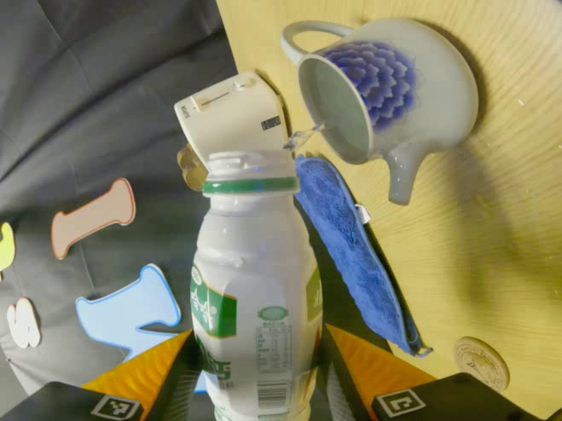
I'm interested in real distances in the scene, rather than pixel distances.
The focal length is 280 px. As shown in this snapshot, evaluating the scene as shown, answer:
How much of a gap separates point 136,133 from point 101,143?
0.137m

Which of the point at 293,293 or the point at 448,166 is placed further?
the point at 448,166

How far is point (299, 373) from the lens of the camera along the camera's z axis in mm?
98

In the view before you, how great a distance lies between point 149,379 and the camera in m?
0.076

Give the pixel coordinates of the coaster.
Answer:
(481, 362)

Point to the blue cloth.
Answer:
(355,253)

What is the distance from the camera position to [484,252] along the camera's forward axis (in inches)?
5.78

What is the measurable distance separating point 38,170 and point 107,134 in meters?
0.359

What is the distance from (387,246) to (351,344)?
214 mm

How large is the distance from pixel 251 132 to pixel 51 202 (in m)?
0.731

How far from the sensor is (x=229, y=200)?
3.76 inches

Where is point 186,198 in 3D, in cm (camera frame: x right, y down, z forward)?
(-21.5, -3.3, 59.3)

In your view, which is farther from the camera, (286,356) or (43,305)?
(43,305)

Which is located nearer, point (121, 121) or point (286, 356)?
point (286, 356)

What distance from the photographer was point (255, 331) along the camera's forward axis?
0.092 metres

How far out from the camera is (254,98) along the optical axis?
1.228ft

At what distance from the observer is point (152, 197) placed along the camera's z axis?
1.975 ft

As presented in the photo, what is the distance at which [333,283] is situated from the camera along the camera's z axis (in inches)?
20.53

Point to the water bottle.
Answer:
(257,296)

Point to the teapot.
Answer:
[384, 91]

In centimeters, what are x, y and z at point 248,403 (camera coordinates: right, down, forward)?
(-1.2, 10.1, 9.5)
